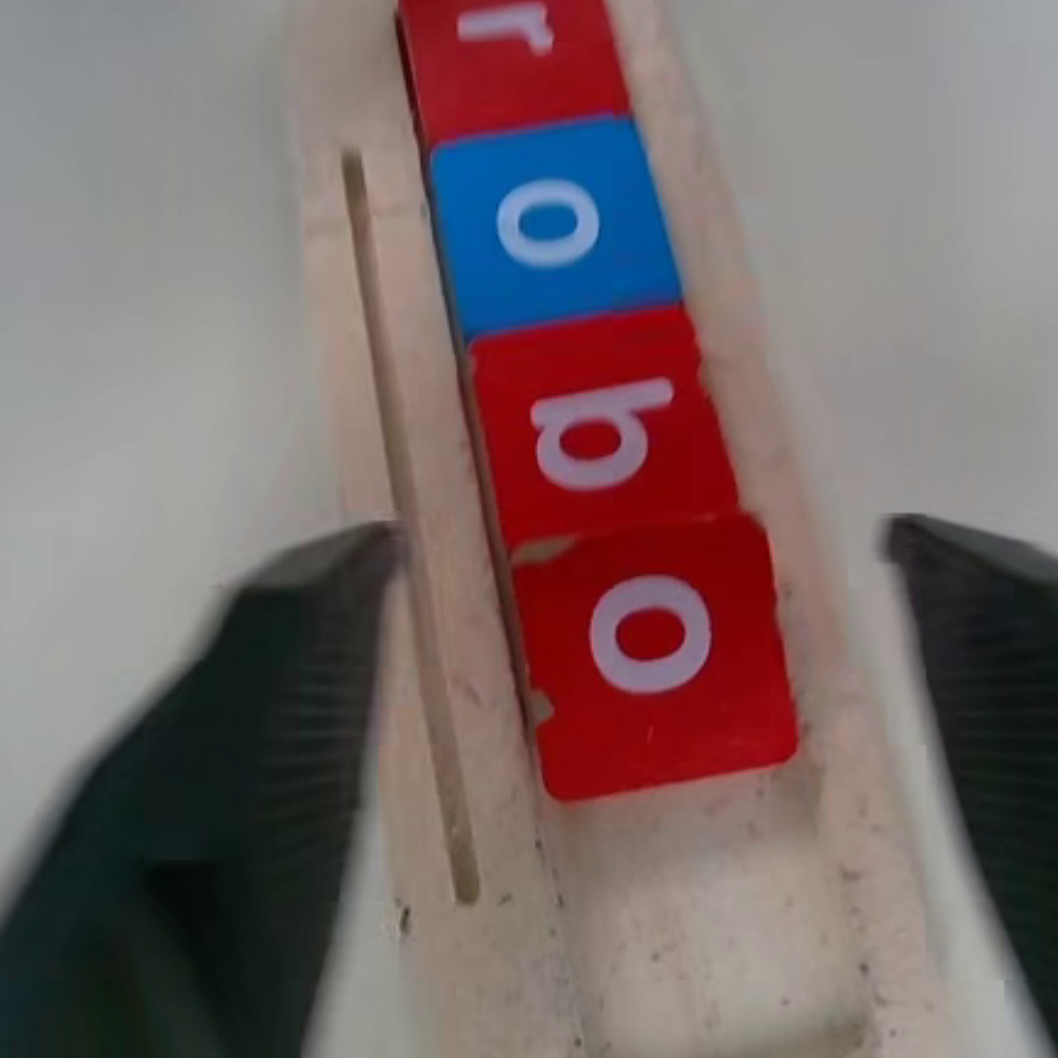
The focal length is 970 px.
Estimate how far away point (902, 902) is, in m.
0.106
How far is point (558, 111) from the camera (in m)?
0.131
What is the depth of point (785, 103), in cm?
15.2
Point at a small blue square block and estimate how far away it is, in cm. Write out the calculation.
Pixel: (550, 213)
Edges: (443, 245), (659, 205)
Apparent span = √((659 - 443)² + (245 - 205)²) = 220 px
True span ≈ 2.8 cm
Distance = focal length × true span / apparent span = 970 × 2.8 / 220 = 12.3 cm
